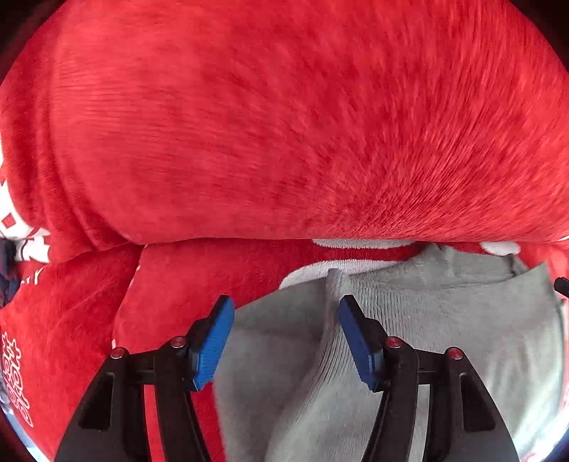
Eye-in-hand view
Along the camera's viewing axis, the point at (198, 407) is 0.124 m out.
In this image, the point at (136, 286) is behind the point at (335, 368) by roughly 0.079 m.
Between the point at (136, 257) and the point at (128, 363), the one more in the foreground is the point at (128, 363).
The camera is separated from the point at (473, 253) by 0.172 m.
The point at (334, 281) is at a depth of 0.150 m.
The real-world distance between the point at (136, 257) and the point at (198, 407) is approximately 0.191 m.
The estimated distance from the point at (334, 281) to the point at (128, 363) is 0.134 m.
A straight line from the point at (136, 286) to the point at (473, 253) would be 0.370 m long.
